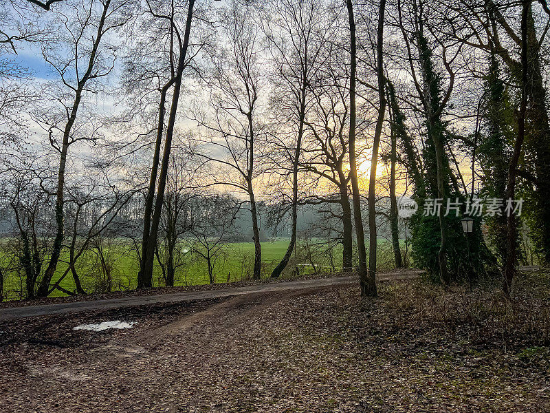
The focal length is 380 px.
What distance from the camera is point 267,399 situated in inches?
188

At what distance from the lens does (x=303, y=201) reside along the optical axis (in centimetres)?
2000

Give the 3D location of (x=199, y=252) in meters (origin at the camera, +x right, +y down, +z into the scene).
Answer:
(-4.05, 2.48, 20.27)

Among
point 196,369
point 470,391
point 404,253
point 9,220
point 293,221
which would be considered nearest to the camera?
point 470,391

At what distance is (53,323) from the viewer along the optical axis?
8.59 m

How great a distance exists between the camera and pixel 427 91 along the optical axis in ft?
41.0

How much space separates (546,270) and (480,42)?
8788 mm

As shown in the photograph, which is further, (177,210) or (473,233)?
(177,210)

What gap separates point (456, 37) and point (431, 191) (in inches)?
280

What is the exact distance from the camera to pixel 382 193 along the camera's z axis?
21.9m

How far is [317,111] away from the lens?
2014 centimetres

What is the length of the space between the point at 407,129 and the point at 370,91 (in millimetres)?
3062

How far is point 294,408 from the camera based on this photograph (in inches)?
177

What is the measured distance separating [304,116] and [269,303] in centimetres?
1104

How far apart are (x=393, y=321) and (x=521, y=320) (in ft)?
7.54

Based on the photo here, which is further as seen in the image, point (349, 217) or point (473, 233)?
point (349, 217)

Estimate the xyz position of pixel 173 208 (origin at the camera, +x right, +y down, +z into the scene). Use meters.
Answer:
(-5.07, 0.12, 18.98)

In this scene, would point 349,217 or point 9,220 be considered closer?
point 9,220

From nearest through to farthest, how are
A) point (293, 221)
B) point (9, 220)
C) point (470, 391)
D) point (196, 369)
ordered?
point (470, 391) → point (196, 369) → point (9, 220) → point (293, 221)

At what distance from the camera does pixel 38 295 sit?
12.9 m

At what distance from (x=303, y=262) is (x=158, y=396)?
1585 centimetres

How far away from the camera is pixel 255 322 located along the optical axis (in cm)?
883

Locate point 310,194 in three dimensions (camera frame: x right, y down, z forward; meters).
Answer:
(1.89, -0.64, 20.31)
